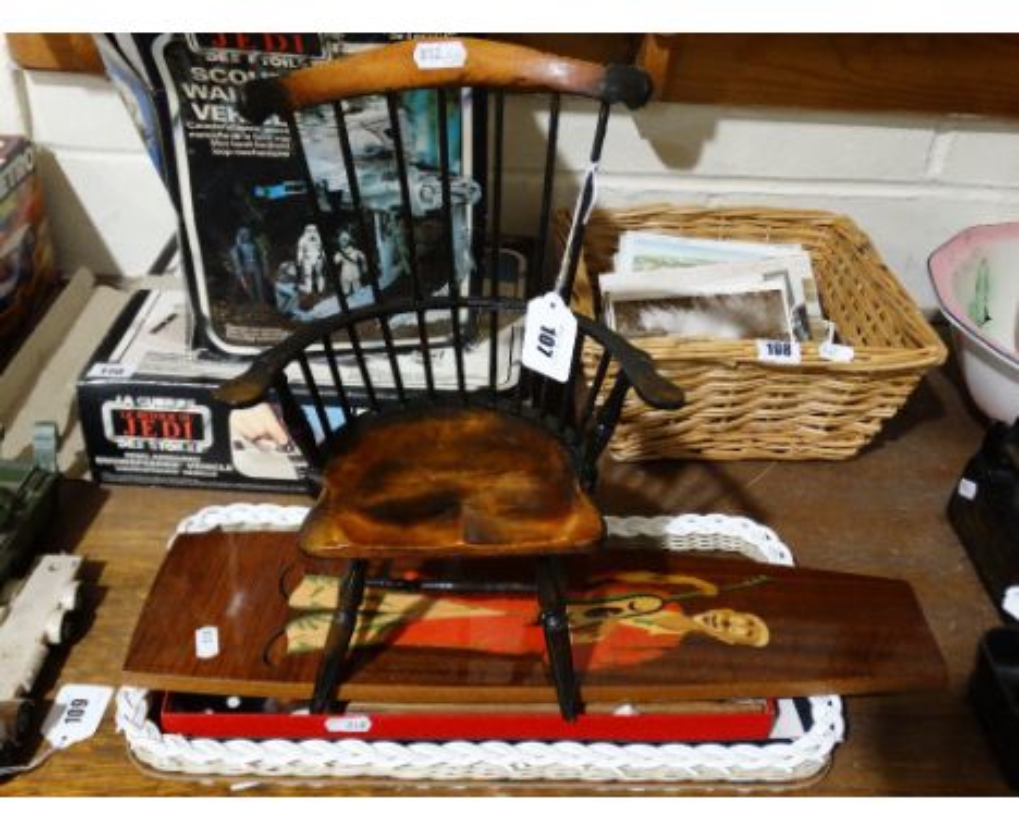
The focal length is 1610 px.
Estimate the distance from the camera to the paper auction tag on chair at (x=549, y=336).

around 97 cm

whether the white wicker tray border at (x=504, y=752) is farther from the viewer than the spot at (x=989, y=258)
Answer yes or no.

no

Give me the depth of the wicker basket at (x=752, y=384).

around 109 cm

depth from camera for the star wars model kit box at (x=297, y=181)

around 106 cm

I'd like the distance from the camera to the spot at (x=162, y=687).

around 96 cm

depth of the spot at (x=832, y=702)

around 98 cm

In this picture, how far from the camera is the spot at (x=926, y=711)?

around 100 cm

